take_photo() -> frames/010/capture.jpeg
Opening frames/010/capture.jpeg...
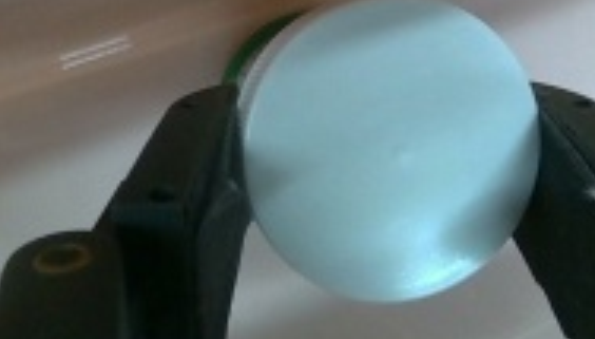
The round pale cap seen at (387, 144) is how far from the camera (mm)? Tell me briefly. 86 millimeters or so.
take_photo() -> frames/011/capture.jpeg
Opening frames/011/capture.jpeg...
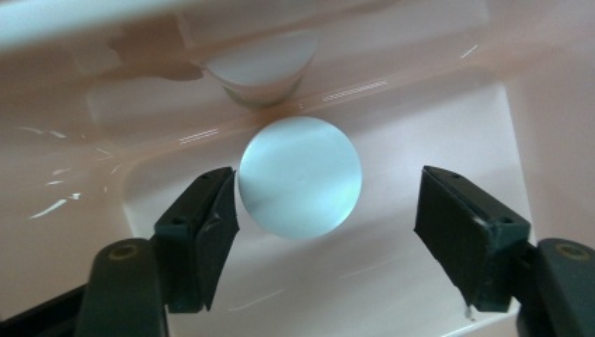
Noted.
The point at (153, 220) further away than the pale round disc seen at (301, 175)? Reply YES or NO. YES
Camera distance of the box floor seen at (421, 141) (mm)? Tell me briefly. About 157 millimeters from the camera.
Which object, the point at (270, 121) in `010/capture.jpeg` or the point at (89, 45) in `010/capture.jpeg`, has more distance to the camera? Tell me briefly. The point at (89, 45) in `010/capture.jpeg`, by depth.
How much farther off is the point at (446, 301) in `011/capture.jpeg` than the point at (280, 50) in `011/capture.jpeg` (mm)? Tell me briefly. by 29 millimeters
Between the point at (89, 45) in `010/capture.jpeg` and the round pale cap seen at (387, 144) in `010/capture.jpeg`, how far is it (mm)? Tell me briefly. Close to 74 millimeters.
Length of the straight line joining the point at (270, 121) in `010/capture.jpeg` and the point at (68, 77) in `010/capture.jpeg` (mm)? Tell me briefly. About 66 millimeters apart.
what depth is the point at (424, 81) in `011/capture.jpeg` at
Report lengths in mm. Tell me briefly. The depth is 153 millimeters.
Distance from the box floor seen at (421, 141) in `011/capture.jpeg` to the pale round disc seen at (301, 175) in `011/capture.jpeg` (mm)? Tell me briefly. Just about 98 millimeters.
